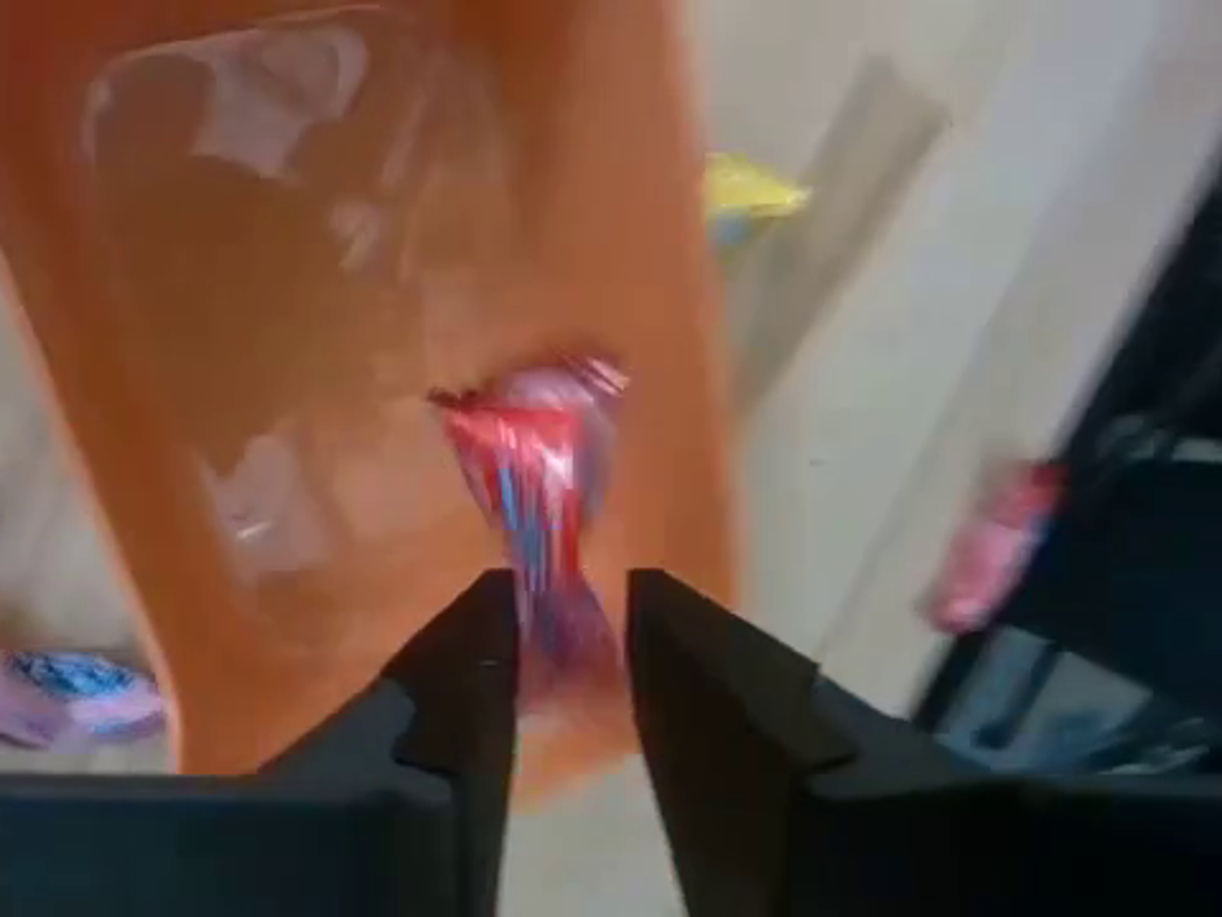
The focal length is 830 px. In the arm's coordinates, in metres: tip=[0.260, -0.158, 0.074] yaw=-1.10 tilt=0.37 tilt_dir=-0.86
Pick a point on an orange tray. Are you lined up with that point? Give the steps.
Orange tray: pixel (327, 334)
Going straight down, the gripper lands at: (419, 456)
Offset right in the image ≈ -0.019 m
Offset up in the image ≈ 0.029 m
Image right, in the arm's axes = (cos(yaw), sin(yaw)) = (cos(-1.10), sin(-1.10)) = (0.454, -0.891)
Image up, in the arm's axes = (-sin(yaw), cos(yaw)) = (0.891, 0.454)
Move = offset right × image right + offset up × image up = -0.019 × (0.454, -0.891) + 0.029 × (0.891, 0.454) = (0.017, 0.030) m
New position = tip + move = (0.260, -0.158) + (0.017, 0.030) = (0.277, -0.128) m
Length of the move = √(0.017² + 0.030²) = 0.034 m
Lined up (within 0.02 m)? 0.034 ≥ 0.02, so no
